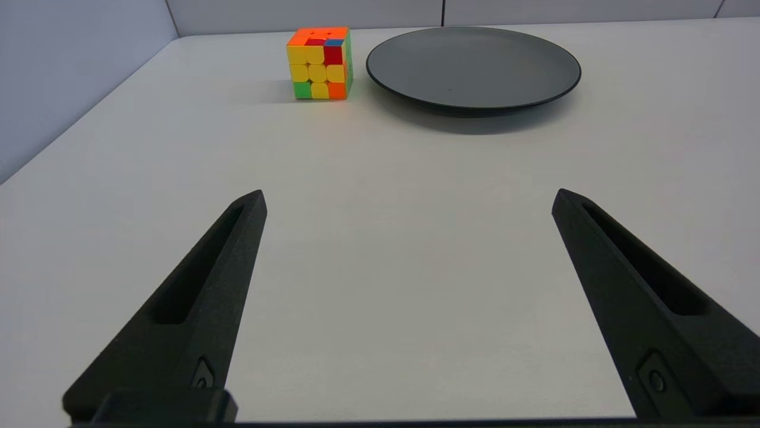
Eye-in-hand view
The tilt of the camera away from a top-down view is 48 degrees.
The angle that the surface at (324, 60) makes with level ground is 90 degrees.
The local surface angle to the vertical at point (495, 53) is 82 degrees.
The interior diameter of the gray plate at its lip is 208 mm.
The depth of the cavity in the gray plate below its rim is 16 mm.
